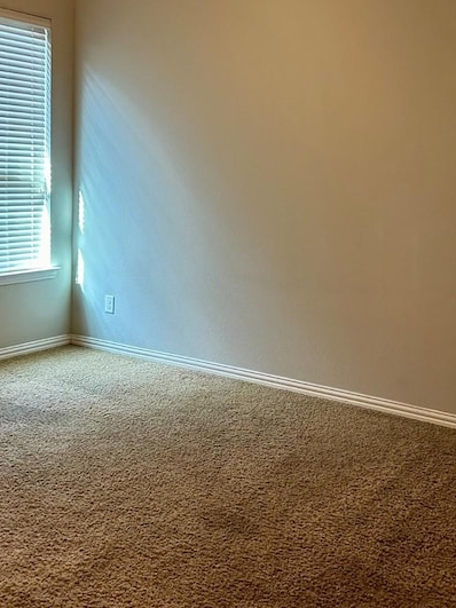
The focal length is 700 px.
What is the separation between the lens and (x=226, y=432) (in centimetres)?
358

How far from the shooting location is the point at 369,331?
154 inches

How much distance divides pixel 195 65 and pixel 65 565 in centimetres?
303

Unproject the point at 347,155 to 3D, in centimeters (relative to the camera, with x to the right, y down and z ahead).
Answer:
(66, -83, 381)

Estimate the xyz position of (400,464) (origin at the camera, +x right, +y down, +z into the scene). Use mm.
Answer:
(789, 729, 3268)

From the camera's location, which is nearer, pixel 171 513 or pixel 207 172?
pixel 171 513

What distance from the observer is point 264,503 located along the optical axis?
287 cm

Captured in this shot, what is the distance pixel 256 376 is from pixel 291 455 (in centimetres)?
106

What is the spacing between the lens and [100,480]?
302 centimetres

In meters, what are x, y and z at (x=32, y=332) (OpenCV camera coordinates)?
(-1.37, 0.20, 4.90)

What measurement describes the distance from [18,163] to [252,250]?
1.71 m

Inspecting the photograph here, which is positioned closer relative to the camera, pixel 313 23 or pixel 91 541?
pixel 91 541

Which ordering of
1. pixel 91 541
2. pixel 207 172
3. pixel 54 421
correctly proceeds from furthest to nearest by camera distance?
pixel 207 172
pixel 54 421
pixel 91 541

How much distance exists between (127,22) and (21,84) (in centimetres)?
82

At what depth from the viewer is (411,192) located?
3.65m

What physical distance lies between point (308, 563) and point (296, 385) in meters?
1.79

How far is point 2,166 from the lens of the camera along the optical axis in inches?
177

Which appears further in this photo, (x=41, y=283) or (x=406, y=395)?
(x=41, y=283)

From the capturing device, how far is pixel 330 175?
388 cm

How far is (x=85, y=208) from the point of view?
4.96 meters

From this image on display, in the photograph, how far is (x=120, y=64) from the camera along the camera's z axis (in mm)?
4594

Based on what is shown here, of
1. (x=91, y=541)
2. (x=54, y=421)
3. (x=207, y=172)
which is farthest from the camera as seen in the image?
(x=207, y=172)

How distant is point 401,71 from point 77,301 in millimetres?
2799
